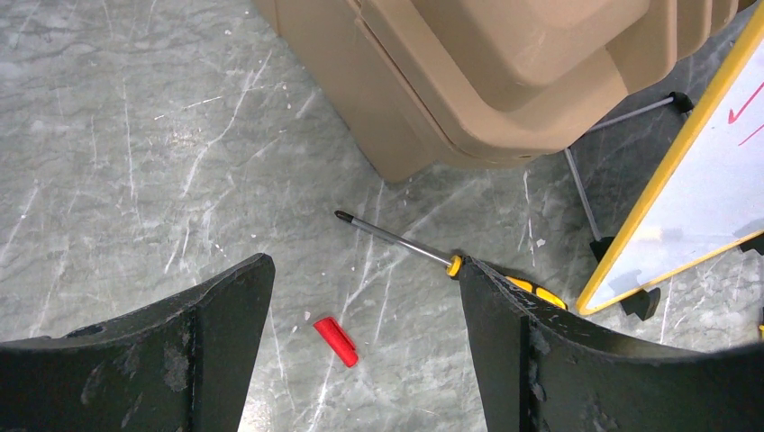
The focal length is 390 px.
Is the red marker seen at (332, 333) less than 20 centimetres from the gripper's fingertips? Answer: Yes.
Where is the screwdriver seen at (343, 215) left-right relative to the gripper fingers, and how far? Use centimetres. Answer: 2.4 centimetres left.
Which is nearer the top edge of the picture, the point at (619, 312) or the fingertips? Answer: The fingertips.
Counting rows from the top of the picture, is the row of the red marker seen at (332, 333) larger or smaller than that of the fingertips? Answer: Larger.
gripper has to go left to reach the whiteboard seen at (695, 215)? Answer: No.
